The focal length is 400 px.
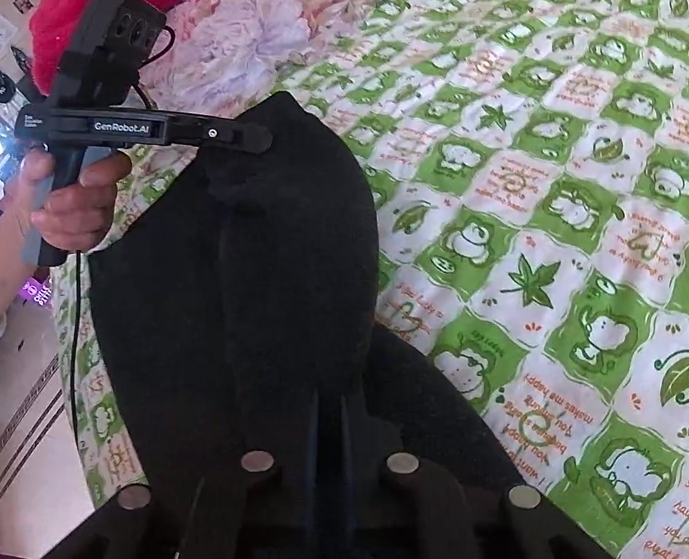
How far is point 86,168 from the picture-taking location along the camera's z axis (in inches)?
8.66

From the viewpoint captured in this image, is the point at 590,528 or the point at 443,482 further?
the point at 590,528

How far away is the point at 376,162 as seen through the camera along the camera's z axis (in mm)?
258

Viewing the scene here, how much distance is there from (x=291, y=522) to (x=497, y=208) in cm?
17.7

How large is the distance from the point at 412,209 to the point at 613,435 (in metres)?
0.16

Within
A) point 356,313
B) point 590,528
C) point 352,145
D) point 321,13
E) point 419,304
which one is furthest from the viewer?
point 321,13

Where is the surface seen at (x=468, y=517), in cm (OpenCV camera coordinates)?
(2.4, 4.4, 6.2)

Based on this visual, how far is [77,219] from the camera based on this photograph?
0.23 metres

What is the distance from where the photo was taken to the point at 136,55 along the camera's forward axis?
226 millimetres

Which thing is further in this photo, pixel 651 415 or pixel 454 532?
pixel 651 415

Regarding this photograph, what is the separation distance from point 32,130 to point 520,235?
301 mm

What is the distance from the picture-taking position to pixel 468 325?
0.559 feet

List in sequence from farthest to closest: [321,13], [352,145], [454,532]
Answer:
[321,13]
[352,145]
[454,532]

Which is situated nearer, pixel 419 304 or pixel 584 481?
pixel 584 481

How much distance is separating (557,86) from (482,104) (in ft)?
0.18

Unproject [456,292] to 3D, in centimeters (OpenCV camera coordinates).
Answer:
(5.3, 0.6, 18.2)

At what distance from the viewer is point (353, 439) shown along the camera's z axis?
90 mm

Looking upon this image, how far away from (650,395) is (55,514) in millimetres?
2147

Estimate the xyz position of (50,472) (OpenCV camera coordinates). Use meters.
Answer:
(-1.472, 0.982, 1.412)

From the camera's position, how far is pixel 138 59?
231 mm

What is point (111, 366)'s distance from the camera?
0.782 feet

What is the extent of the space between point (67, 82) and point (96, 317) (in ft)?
0.59

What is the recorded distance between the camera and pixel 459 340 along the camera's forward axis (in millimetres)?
169
